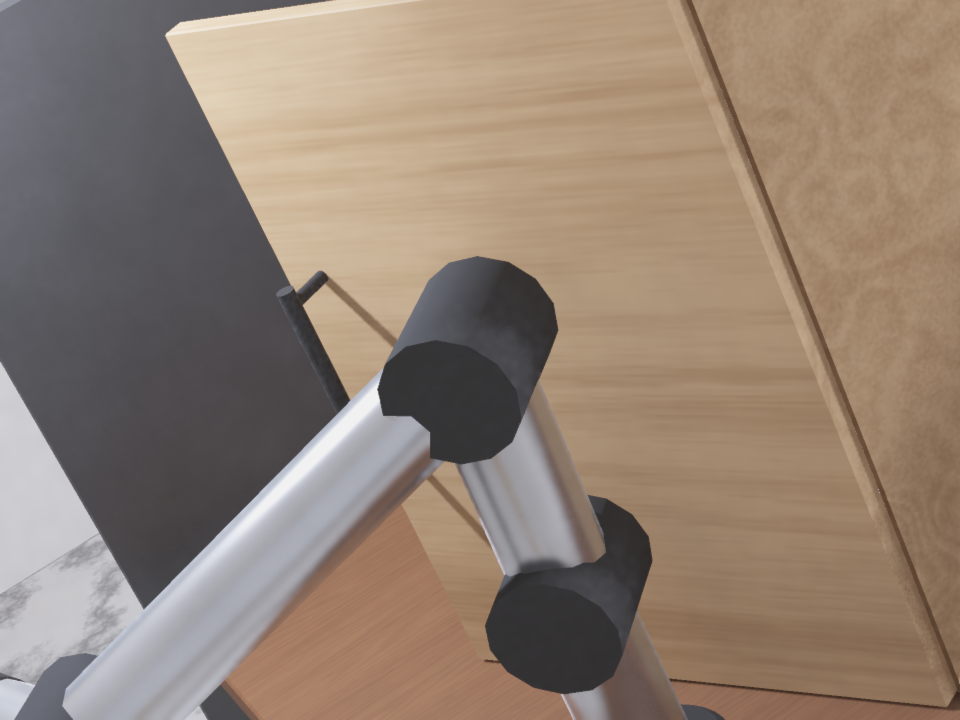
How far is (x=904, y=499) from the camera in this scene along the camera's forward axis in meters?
1.252

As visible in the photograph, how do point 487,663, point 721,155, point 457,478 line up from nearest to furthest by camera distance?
1. point 721,155
2. point 457,478
3. point 487,663

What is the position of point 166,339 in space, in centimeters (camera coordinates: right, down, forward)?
(-22.3, -1.5, 170.5)

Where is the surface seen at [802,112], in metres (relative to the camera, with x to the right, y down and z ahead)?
(0.156, -0.120, 1.162)

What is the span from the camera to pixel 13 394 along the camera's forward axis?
3.199 m

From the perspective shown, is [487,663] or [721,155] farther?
[487,663]

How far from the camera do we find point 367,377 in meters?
1.408

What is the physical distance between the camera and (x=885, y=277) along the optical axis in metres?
1.209

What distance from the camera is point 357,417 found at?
46.65 inches

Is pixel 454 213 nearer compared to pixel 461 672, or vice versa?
pixel 454 213

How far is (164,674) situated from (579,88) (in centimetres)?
36.0

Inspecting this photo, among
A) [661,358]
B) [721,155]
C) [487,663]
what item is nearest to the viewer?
[721,155]

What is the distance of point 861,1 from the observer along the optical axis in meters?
1.160

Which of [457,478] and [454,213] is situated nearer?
[454,213]

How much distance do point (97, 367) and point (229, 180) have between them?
16.2cm

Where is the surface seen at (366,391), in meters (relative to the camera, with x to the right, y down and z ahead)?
(-0.056, 0.016, 1.191)

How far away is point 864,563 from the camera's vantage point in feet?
4.155

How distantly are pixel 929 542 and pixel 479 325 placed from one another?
0.939ft

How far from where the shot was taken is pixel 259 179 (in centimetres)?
135.3

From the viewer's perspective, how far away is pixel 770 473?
49.80 inches

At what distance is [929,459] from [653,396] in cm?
14.9

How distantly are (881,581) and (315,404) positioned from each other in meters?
0.609

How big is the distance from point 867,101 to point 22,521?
2256mm
